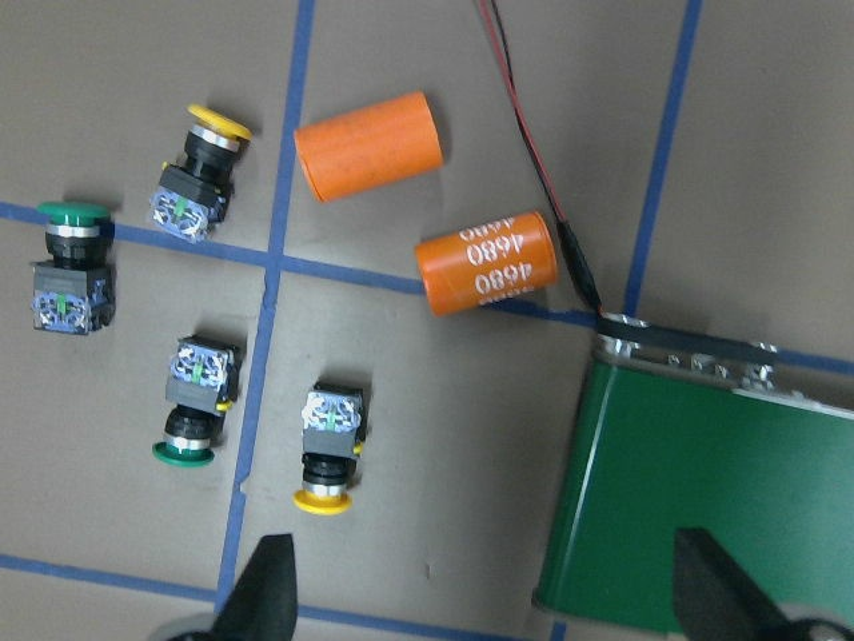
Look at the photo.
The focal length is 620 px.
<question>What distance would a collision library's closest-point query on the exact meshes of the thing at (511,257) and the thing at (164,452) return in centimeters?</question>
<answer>17.3</answer>
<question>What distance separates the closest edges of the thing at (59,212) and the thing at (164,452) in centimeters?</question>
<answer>14.2</answer>
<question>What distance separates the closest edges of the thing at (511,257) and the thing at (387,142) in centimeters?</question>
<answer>3.9</answer>
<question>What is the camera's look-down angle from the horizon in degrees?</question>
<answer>82</answer>
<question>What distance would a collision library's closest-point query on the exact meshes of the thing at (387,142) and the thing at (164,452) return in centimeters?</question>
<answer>17.8</answer>
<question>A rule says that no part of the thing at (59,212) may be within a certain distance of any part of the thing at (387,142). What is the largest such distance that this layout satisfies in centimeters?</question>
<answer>12.8</answer>
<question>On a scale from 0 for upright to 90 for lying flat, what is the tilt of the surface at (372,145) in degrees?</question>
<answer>90</answer>
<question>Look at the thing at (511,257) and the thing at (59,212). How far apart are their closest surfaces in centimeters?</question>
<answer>19.3</answer>
